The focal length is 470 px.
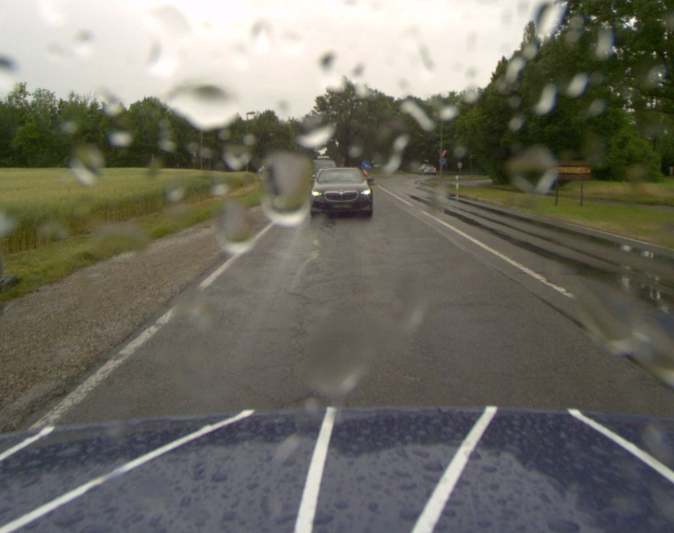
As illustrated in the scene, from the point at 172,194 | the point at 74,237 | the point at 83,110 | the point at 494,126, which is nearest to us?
the point at 74,237

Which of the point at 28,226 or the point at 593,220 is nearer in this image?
the point at 28,226

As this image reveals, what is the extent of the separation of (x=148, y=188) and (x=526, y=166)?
2532 centimetres

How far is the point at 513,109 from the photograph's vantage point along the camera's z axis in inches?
1190

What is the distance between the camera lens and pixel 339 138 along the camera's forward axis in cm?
5614

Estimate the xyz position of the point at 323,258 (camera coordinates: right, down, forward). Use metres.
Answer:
(-0.25, -0.17, 8.57)

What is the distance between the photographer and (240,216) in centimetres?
1609

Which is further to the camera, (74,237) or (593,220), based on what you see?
(593,220)

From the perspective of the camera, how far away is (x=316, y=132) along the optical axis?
5609 centimetres

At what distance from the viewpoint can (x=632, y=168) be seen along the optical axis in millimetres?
59344

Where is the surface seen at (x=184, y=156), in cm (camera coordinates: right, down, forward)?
(-2429, -1727, 7252)

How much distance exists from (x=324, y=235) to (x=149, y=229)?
5.67 m

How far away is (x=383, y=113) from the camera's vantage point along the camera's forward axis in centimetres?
6136

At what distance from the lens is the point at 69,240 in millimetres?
12062

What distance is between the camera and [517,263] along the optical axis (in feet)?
26.6

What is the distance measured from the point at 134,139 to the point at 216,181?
4925 cm

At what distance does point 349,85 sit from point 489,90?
2630 cm

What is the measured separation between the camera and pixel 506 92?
31.9 meters

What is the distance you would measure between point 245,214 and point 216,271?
8.97 m

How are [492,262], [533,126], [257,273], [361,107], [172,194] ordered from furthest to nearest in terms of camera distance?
[361,107] → [533,126] → [172,194] → [492,262] → [257,273]

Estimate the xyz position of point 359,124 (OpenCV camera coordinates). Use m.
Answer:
(2.93, -18.51, 59.86)

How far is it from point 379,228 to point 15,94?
82605mm

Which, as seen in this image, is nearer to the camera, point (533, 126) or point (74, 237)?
point (74, 237)
